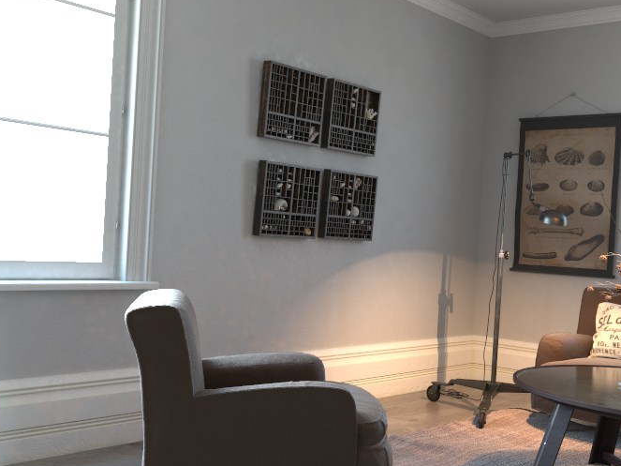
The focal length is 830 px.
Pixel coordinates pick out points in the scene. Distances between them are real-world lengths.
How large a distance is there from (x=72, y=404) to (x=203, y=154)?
4.63 feet

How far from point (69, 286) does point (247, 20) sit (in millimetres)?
1770

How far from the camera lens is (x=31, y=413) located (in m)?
3.58

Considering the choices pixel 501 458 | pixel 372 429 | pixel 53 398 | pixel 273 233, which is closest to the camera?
pixel 372 429

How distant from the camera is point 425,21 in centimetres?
576

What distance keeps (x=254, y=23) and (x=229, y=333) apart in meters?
1.68

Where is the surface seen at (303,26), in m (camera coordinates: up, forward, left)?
(1.19, 4.83, 0.04)

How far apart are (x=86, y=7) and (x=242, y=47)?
94 cm

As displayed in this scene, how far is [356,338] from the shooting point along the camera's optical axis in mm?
5328

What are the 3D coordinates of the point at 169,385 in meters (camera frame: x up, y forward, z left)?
(-0.49, 2.65, 0.45)

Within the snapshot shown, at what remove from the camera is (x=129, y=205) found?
3.95 meters

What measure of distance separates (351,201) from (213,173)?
1.09 metres

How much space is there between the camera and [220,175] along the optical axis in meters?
4.40

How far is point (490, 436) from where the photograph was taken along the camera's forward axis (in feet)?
14.5

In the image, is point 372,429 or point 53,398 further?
point 53,398

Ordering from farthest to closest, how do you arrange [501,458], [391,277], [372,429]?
[391,277] → [501,458] → [372,429]

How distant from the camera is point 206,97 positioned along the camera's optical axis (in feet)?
14.1

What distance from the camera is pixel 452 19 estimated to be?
6.00m

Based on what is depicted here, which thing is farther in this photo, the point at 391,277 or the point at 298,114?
the point at 391,277

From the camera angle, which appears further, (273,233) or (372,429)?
(273,233)

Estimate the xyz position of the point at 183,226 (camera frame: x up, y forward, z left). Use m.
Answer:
(0.03, 4.22, 0.65)

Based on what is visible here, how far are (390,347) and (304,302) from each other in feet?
3.03

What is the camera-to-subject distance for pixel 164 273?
414 centimetres
